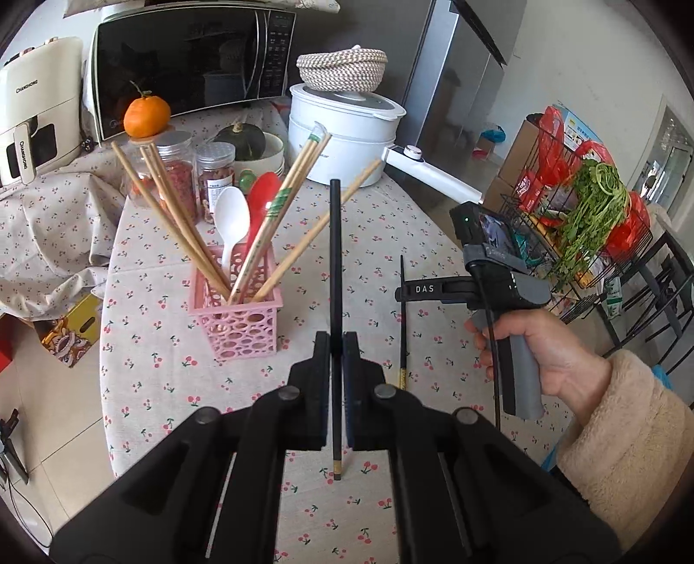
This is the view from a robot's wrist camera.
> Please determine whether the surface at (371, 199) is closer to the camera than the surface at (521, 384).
no
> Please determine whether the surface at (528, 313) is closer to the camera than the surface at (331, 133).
yes
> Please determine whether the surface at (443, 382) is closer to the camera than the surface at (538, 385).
no
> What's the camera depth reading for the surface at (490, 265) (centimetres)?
20.1 centimetres
